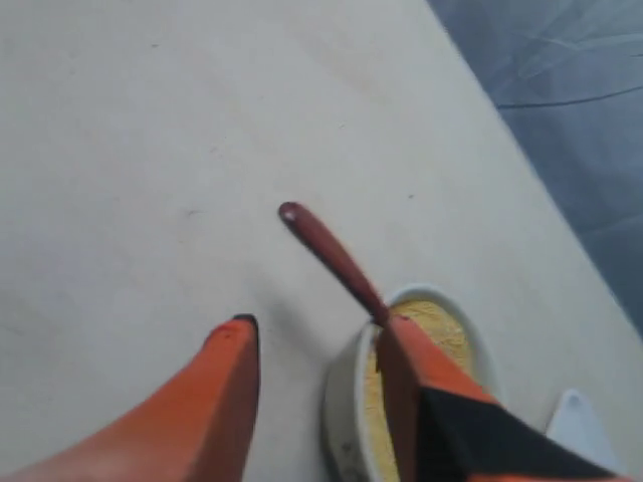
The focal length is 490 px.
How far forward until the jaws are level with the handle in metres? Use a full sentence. Moving straight along its axis, the tool tip reaches the level of the handle after 0.104 m.
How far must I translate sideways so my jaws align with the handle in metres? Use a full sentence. I need to move sideways to line up with the handle, and the move is 0.007 m left.
